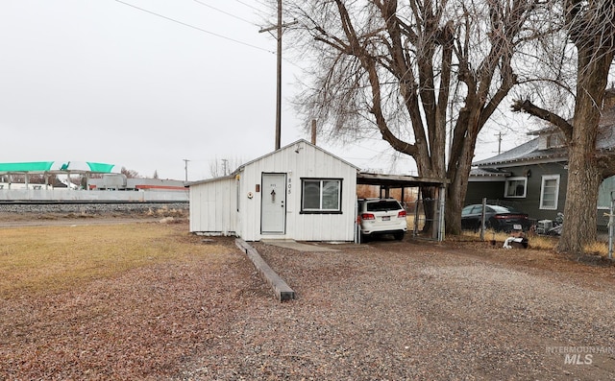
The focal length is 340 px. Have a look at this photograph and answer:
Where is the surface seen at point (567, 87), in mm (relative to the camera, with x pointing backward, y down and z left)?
(-8844, -2660, -6724)

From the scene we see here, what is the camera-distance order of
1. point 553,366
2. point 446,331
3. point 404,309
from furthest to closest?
point 404,309 → point 446,331 → point 553,366

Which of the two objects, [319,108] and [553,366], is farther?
[319,108]

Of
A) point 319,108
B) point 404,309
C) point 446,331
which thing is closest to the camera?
point 446,331

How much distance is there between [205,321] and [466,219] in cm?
1361

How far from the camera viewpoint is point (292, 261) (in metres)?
7.54

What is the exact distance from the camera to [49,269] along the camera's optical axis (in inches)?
254

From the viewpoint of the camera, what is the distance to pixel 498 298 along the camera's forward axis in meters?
4.91

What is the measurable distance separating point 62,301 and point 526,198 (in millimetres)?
18027

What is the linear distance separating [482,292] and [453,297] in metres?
0.63

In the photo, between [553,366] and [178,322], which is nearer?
[553,366]

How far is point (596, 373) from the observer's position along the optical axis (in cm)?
289

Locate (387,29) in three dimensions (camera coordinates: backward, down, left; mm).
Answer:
(-11984, -5659, -2813)

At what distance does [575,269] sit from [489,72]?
4614mm

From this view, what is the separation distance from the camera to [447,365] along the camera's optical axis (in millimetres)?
2980

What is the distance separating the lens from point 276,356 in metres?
3.07

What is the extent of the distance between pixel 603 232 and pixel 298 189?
11.3 meters

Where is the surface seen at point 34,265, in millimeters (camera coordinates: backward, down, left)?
(-6766, 1483, 5410)

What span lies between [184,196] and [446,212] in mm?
28379

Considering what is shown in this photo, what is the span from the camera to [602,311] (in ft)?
14.6

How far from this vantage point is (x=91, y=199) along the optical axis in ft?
90.8

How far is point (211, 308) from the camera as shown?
172 inches

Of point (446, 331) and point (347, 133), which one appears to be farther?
point (347, 133)
